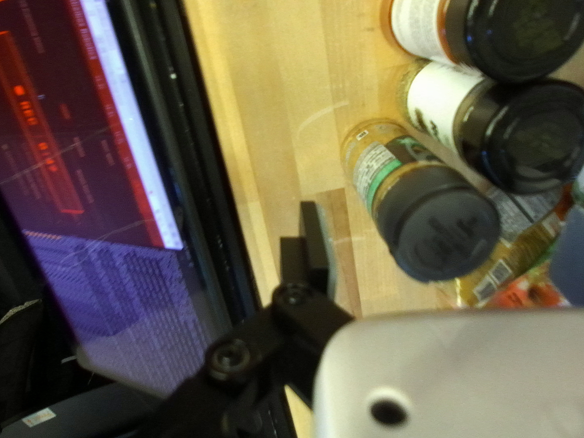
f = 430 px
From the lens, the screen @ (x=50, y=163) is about 291 millimetres away.
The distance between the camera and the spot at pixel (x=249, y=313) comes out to 319 millimetres.
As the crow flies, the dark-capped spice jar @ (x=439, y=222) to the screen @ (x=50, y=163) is 261 millimetres.
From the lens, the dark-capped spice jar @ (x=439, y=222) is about 169 millimetres away.
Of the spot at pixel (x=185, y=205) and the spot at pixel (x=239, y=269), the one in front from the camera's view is the spot at pixel (x=185, y=205).
